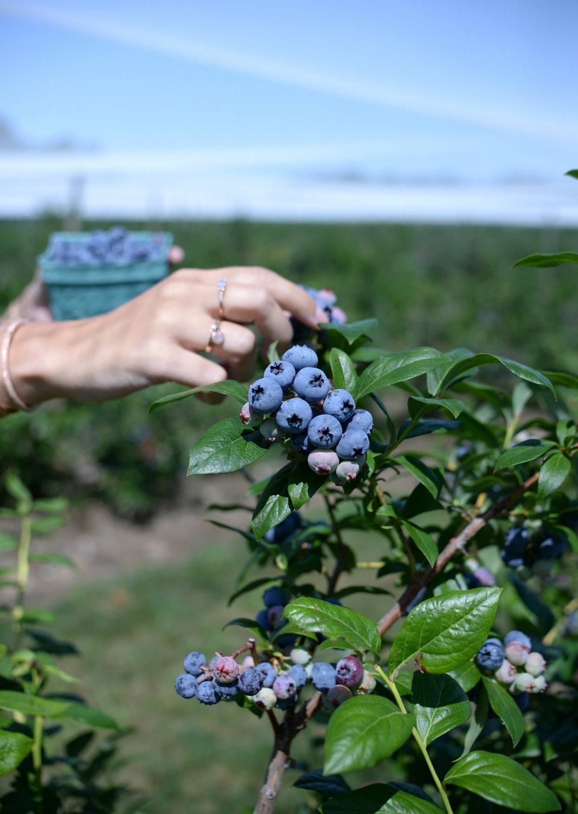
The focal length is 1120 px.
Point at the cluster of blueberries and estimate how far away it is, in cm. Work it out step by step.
Pixel: (273, 679)
Endpoints: (177, 679), (374, 680)
Span in the image = sqrt((374 - 177)^2 + (680 - 679)^2) = 197 px
True span: about 9.9 cm
Depth = focal length * true span / span in the image = 1120 * 9.9 / 197 = 56.3 cm
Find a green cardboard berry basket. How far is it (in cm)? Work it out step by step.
Pixel: (98, 278)
Endpoints: (48, 290), (167, 262)
Span in the image = sqrt((167 - 48)^2 + (290 - 262)^2) = 122 px
True span: about 11.7 cm
Depth = focal length * true span / span in the image = 1120 * 11.7 / 122 = 107.4 cm
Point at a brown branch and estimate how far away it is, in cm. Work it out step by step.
Pixel: (450, 553)
Endpoints: (377, 625), (537, 472)
Span in the image = sqrt((537 - 377)^2 + (625 - 472)^2) = 221 px
True span: about 11.9 cm
Depth = focal length * true span / span in the image = 1120 * 11.9 / 221 = 60.3 cm
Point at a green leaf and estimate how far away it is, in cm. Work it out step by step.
Pixel: (493, 360)
Endpoints: (449, 369), (551, 382)
Span in the image = sqrt((551 - 449)^2 + (382 - 369)^2) = 103 px
True span: about 5.2 cm
Depth = focal length * true span / span in the image = 1120 * 5.2 / 103 = 56.5 cm
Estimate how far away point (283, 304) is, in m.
0.73
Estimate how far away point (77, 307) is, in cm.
110.4
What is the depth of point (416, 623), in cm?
52.7
